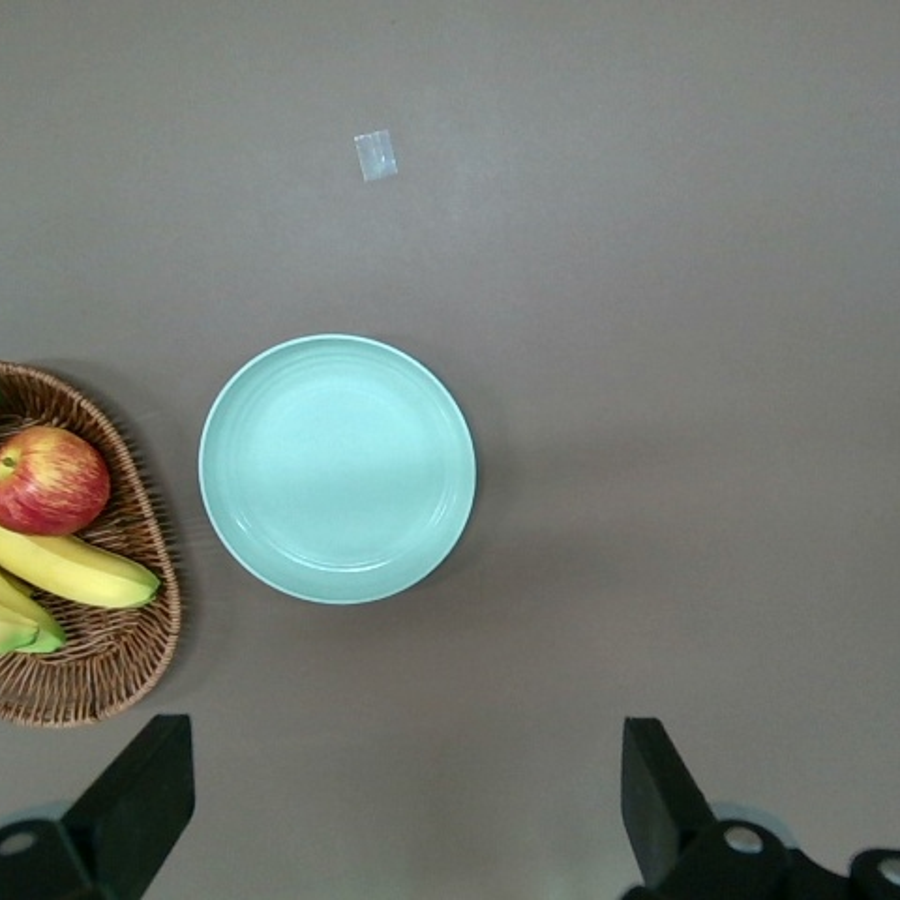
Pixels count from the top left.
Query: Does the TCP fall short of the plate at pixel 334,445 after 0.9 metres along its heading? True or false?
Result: False.
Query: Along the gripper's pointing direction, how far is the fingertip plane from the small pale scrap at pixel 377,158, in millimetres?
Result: 358 millimetres.
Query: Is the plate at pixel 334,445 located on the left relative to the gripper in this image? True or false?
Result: True.
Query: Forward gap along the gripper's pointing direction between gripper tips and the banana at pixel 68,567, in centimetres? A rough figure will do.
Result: 34 centimetres.
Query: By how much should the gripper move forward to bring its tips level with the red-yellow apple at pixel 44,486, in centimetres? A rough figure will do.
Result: 30 centimetres.
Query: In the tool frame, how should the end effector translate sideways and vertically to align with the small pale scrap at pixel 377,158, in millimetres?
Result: Left: 44 millimetres and up: 239 millimetres.
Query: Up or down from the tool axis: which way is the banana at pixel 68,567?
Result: Down.
